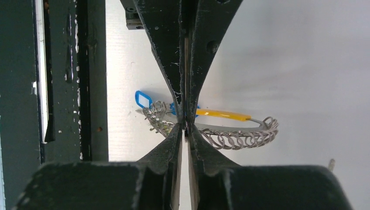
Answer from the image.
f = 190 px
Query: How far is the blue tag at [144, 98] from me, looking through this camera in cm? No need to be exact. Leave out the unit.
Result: 28
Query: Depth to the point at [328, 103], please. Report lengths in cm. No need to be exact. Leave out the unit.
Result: 29
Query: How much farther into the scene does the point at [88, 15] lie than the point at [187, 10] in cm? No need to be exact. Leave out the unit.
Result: 18
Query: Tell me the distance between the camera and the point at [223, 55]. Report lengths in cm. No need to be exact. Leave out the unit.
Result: 28
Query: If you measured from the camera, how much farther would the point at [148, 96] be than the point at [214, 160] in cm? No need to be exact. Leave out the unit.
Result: 20
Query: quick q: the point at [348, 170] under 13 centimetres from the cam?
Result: No.
